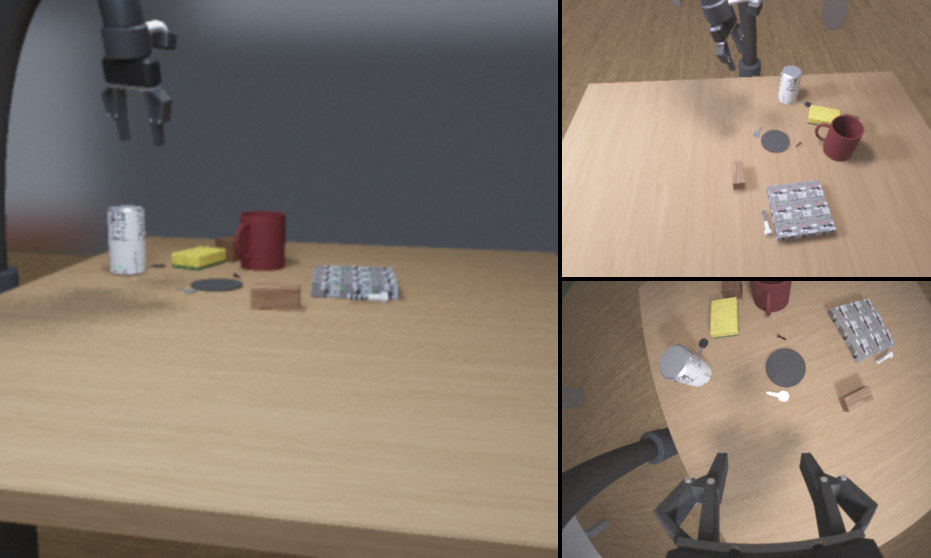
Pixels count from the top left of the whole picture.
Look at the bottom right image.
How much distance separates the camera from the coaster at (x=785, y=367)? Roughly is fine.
14 inches

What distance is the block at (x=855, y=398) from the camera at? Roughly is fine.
12 inches

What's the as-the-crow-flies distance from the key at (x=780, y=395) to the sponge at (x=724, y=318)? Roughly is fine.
9 inches

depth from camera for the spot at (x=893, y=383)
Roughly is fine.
13 inches

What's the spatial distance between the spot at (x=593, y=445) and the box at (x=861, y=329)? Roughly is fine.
101 inches

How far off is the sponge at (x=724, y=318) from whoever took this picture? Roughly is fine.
14 inches

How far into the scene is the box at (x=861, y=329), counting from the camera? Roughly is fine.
12 inches

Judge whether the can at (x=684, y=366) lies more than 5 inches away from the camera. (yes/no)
yes

